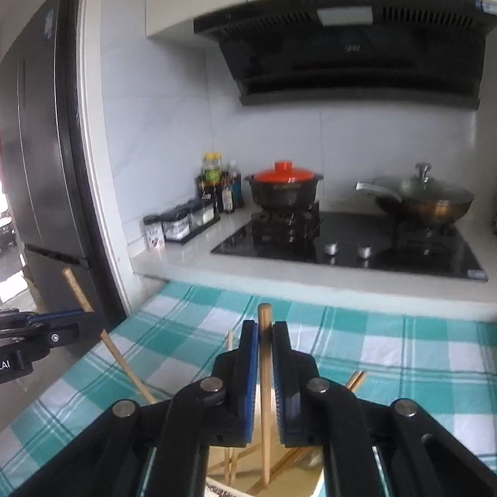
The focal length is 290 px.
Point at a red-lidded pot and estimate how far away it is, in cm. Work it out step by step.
Pixel: (286, 188)
Edges: (250, 186), (316, 186)
Apparent size = 316 - 250 = 66 px
Actual size: about 20.2 cm
Depth = focal length * actual size / apparent size = 290 * 20.2 / 66 = 88.8 cm
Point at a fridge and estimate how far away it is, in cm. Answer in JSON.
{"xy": [40, 153], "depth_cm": 76.9}
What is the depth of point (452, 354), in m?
0.433
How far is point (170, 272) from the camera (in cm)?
78.0
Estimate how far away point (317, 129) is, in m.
1.017
